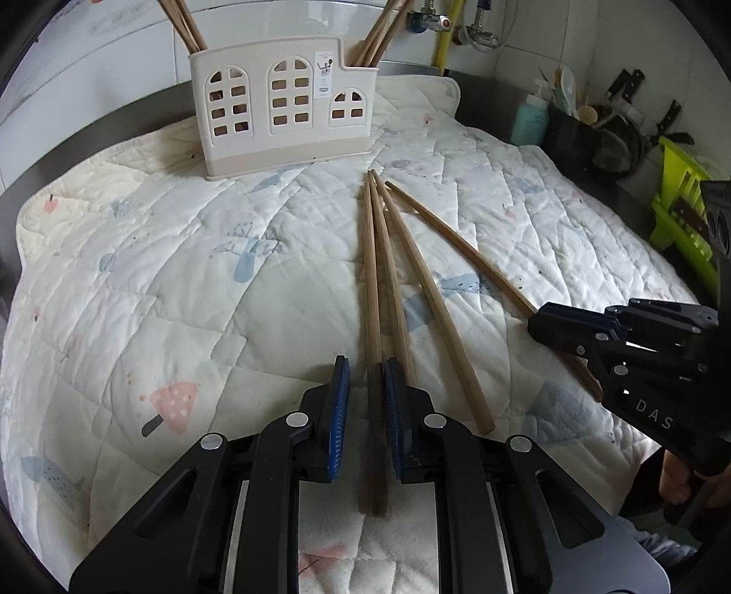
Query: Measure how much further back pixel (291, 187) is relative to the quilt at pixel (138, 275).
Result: Around 8.1 cm.
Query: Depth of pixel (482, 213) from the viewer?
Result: Around 22.6 cm.
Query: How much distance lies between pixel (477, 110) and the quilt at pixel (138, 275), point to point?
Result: Around 67.4 cm.
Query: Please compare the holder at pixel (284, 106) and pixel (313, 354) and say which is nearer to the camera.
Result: Pixel (313, 354).
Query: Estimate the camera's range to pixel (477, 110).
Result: Around 50.3 cm.
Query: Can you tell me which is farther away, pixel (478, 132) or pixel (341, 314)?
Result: Pixel (478, 132).
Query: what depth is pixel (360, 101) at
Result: Around 24.9 cm.
